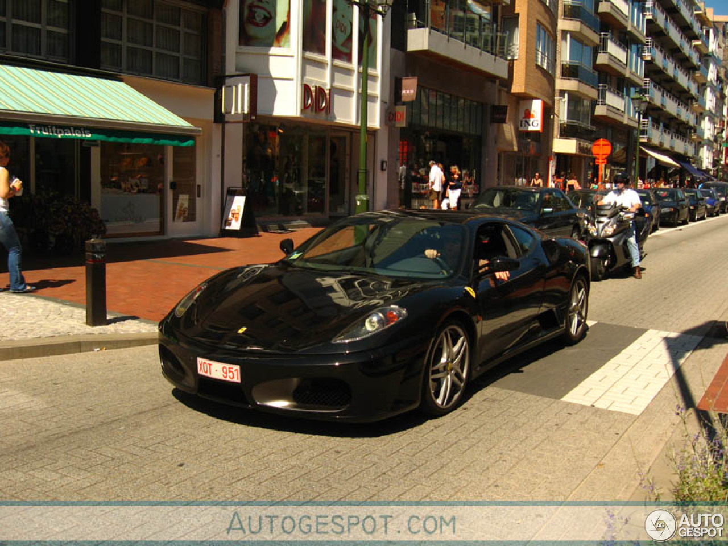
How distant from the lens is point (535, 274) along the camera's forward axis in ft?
21.9

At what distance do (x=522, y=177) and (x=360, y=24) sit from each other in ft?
59.0

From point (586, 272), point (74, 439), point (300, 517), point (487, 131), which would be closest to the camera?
point (300, 517)

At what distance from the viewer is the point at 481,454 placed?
14.9ft

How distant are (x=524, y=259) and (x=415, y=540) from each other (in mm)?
3785

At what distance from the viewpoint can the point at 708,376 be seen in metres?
6.59

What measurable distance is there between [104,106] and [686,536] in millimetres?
11544

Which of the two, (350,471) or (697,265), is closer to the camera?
(350,471)

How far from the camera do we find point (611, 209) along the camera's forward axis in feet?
43.1

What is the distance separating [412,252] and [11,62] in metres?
9.89

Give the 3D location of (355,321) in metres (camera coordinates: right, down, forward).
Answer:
(-0.05, 0.31, 4.68)

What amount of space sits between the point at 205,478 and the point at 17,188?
6.35m

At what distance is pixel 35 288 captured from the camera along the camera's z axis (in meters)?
9.63

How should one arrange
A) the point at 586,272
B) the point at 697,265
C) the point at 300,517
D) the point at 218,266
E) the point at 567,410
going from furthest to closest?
1. the point at 697,265
2. the point at 218,266
3. the point at 586,272
4. the point at 567,410
5. the point at 300,517

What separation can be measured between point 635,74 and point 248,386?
55307 mm

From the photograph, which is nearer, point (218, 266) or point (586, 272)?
point (586, 272)

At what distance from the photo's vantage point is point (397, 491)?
12.9 ft

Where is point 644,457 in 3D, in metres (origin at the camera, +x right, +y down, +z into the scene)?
(1.76, 1.16, 4.54)

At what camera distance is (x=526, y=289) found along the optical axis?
645 cm

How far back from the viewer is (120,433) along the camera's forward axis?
15.5 ft

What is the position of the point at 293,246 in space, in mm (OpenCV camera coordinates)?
(-618, -231, 6324)

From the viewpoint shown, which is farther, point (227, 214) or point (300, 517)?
point (227, 214)

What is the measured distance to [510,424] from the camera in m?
5.13
